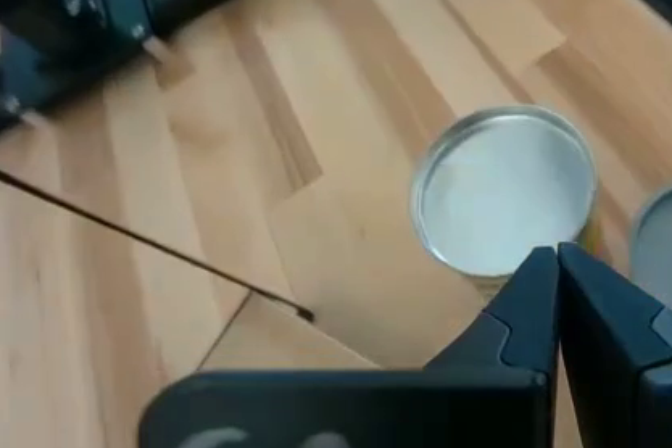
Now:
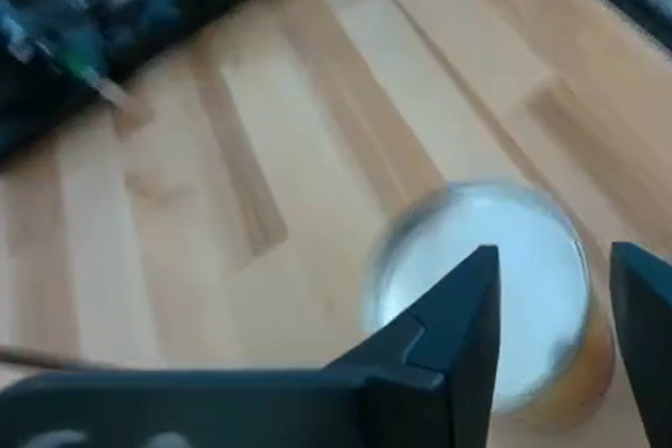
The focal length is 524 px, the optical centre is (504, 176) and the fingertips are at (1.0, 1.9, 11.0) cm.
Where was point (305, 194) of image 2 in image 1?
[337, 138]
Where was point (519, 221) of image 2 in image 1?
[538, 136]
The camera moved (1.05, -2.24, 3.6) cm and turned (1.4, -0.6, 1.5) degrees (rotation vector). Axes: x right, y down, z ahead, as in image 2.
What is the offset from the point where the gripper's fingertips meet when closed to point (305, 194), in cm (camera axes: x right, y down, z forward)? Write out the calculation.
In image 1: (337, 138)
Lens distortion: small
With the camera's turn undone = (337, 138) rotated by (-1.4, 0.6, -1.5) degrees = (342, 155)
Shift in y = 155 − 194 = -39 px
Pixels from centre = 155 − 176 = -21 px
Depth = (focal length × move down − pixels from centre × move ahead) ÷ shift = (524 × (-2.24) − (-21) × 3.6) ÷ (-39) = (-1173.76 − (-75.6)) ÷ (-39) = -1098.16 ÷ (-39) = 28.2 cm
Right of the camera = (x − centre x) × depth ÷ focal length = (305 − 504) × 28.2 ÷ 524 = -10.7 cm
Down from the camera = (y − centre y) × depth ÷ focal length = (194 − 176) × 28.2 ÷ 524 = 1.0 cm
Offset = (right, down, depth) − fingertips = (-10.7, 1.0, 28.2) − (1.0, 1.9, 11.0) = (-11.7, -0.9, 17.2) cm
Would closing now pinch that exact spot? no
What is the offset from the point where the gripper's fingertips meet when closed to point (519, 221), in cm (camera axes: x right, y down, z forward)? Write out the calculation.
In image 1: (538, 136)
Lens distortion: small
With the camera's turn undone = (538, 136) rotated by (-1.4, 0.6, -1.5) degrees = (543, 148)
Shift in y = 148 − 221 = -73 px
Pixels from centre = 148 − 176 = -28 px
Depth = (focal length × move down − pixels from centre × move ahead) ÷ shift = (524 × (-2.24) − (-28) × 3.6) ÷ (-73) = (-1173.76 − (-100.8)) ÷ (-73) = -1072.96 ÷ (-73) = 14.7 cm
Right of the camera = (x − centre x) × depth ÷ focal length = (519 − 504) × 14.7 ÷ 524 = 0.4 cm
Down from the camera = (y − centre y) × depth ÷ focal length = (221 − 176) × 14.7 ÷ 524 = 1.3 cm
Offset = (right, down, depth) − fingertips = (0.4, 1.3, 14.7) − (1.0, 1.9, 11.0) = (-0.6, -0.6, 3.7) cm
Would closing now pinch that exact spot? no
